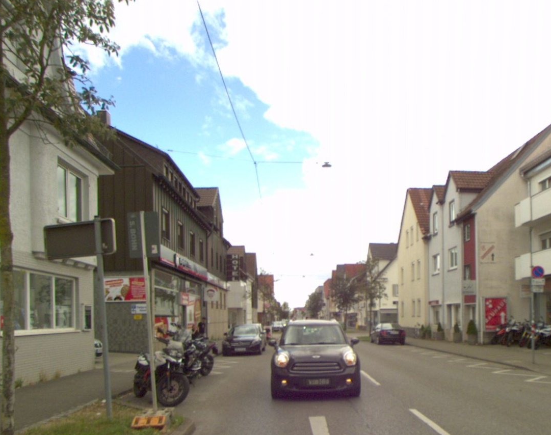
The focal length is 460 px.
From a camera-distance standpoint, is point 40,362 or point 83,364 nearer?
point 40,362

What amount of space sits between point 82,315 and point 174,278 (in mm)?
11290

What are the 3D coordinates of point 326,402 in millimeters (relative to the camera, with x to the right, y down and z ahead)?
(1007, 3604, 8513)

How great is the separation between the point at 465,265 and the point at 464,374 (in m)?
15.1

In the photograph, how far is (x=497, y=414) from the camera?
706 cm

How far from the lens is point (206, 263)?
31986mm

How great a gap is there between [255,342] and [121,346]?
5.72 m

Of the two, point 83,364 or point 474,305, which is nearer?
point 83,364

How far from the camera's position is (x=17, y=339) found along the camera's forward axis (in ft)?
34.5

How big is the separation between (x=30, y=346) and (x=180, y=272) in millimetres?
14316

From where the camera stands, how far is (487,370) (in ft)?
45.0

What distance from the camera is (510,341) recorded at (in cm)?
2061

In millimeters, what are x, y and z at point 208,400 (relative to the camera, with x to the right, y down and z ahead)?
(-1406, 3828, 9340)

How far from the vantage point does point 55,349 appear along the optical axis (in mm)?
11761

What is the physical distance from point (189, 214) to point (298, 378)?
799 inches

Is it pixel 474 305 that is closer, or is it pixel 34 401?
pixel 34 401

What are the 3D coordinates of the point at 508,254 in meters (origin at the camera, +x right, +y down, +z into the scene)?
(12.62, 1.99, 24.02)

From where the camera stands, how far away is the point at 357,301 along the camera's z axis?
67.8m

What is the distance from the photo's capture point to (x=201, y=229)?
102 ft

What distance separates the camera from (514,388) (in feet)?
32.6

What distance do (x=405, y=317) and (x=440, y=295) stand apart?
9.11 m

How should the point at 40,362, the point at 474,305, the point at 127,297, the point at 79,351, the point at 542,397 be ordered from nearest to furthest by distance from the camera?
the point at 542,397 → the point at 40,362 → the point at 79,351 → the point at 127,297 → the point at 474,305

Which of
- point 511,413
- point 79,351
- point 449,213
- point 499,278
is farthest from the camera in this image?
point 449,213
